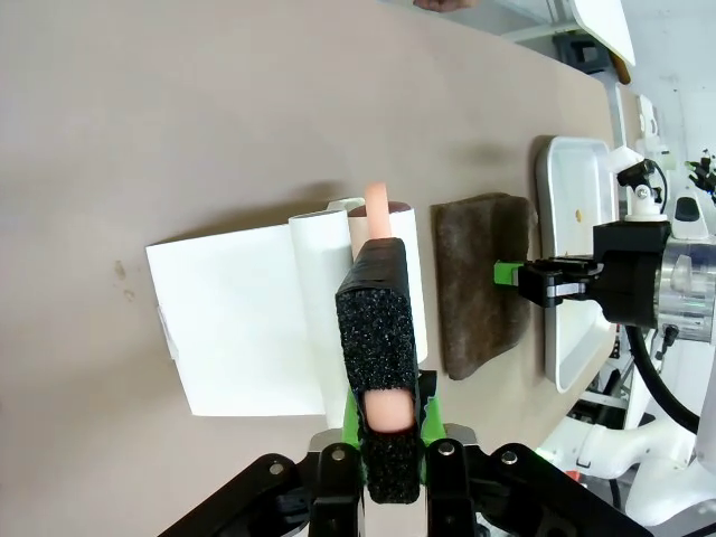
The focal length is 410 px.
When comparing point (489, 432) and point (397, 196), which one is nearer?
point (397, 196)

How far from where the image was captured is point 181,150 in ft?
0.671

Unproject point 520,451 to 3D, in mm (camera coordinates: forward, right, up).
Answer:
(92, 42, -45)

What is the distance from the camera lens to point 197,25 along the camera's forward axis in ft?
0.648

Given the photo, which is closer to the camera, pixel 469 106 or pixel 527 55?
pixel 469 106

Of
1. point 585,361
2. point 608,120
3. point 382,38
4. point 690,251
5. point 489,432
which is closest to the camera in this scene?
point 690,251

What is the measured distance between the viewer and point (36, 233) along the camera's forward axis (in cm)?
15.7

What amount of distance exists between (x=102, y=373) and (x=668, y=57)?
3.964 metres

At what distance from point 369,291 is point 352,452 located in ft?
0.137

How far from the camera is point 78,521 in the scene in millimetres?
169

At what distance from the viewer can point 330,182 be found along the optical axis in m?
0.272

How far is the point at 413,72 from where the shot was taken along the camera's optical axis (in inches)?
12.46

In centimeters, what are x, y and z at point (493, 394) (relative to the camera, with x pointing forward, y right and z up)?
(44.2, 15.8, -13.9)

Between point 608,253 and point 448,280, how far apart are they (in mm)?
141

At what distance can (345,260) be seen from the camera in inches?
6.73

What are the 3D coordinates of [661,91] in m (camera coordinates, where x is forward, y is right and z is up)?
(2.491, 2.570, 1.554)

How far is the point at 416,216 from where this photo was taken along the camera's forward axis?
1.082ft

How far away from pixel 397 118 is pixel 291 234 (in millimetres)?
183

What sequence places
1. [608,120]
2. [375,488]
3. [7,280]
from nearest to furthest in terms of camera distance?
[375,488]
[7,280]
[608,120]

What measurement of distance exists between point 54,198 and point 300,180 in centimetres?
15.1

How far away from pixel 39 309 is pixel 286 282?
5.18 inches

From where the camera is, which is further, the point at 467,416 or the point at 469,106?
the point at 467,416

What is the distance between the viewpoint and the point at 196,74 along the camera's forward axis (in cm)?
20.3
